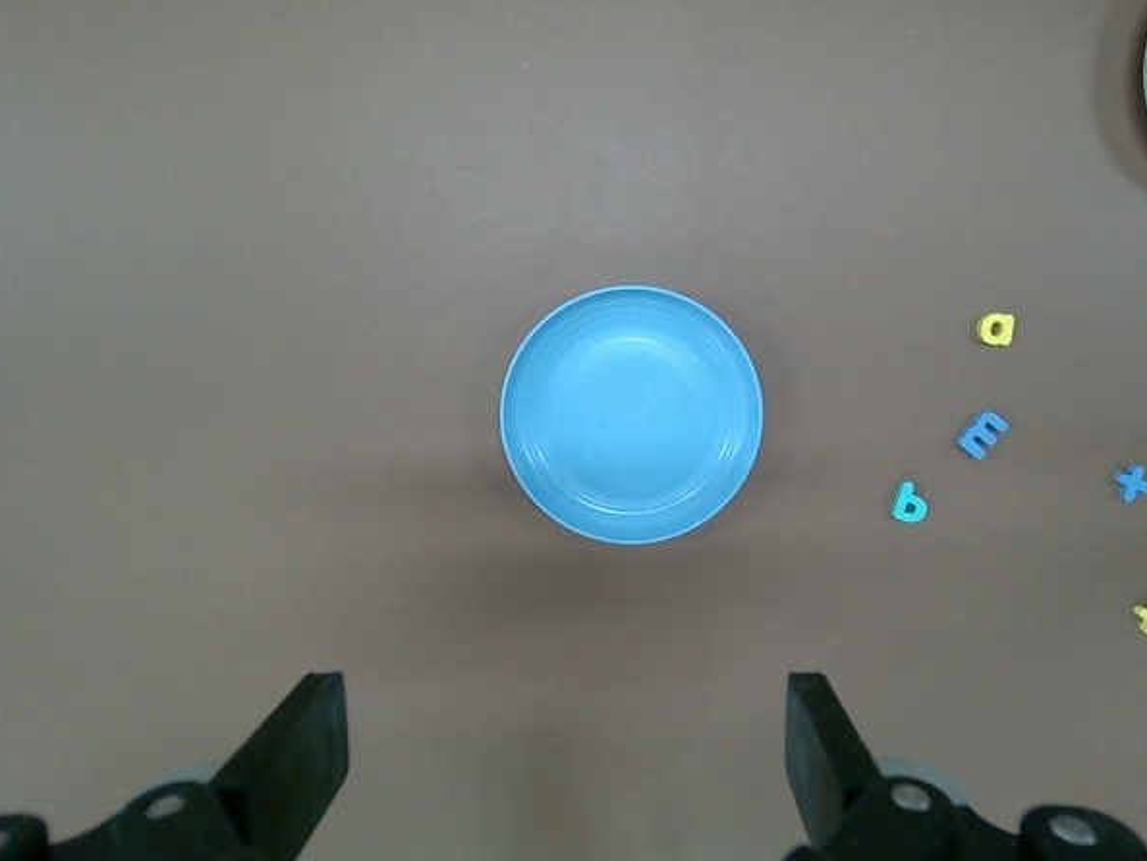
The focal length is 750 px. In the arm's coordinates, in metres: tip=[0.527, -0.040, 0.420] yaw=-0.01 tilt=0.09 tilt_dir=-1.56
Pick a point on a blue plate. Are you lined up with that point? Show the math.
Blue plate: at (634, 406)
Where the gripper would land: (601, 391)
Offset right in the image ≈ 0.025 m
Offset up in the image ≈ -0.013 m
Image right, in the arm's axes = (cos(yaw), sin(yaw)) = (cos(-0.01), sin(-0.01)) = (1.000, -0.010)
Image up, in the arm's axes = (-sin(yaw), cos(yaw)) = (0.010, 1.000)
Move = offset right · image right + offset up · image up = 0.025 · (1.000, -0.010) + (-0.013) · (0.010, 1.000) = (0.025, -0.013) m
New position = tip + move = (0.527, -0.040) + (0.025, -0.013) = (0.552, -0.053) m
Distance to move = √(0.025² + (-0.013)²) = 0.028 m
Lined up (within 0.02 m)? 0.028 ≥ 0.02, so no
